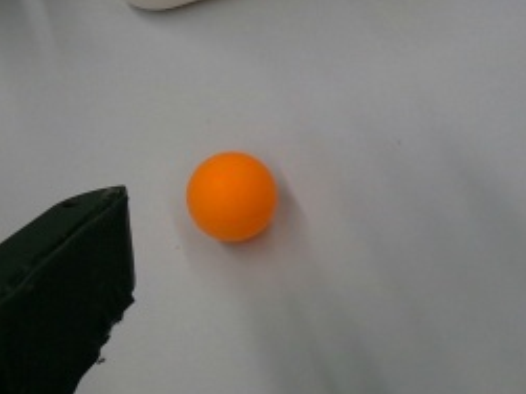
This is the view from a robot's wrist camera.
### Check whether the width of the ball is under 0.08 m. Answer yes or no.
Yes.

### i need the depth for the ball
0.188 m.

